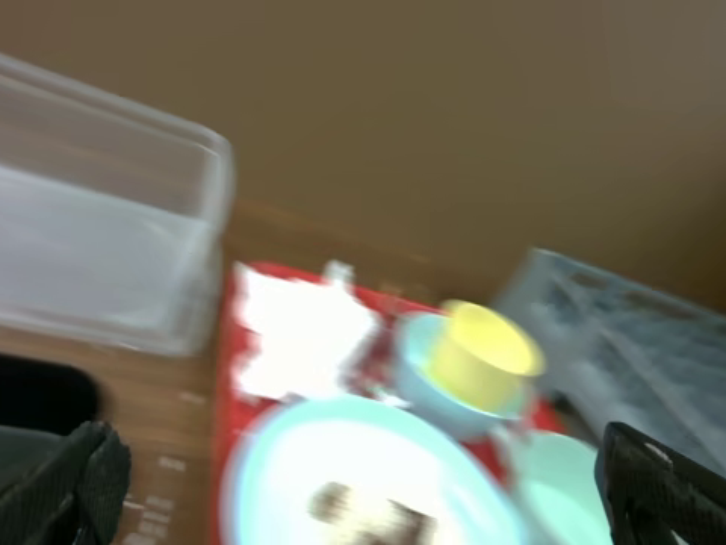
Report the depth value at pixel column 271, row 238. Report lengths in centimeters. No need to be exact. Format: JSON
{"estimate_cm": 55}
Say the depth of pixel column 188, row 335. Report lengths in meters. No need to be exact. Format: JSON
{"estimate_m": 0.36}
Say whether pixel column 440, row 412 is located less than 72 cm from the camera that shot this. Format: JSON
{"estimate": true}
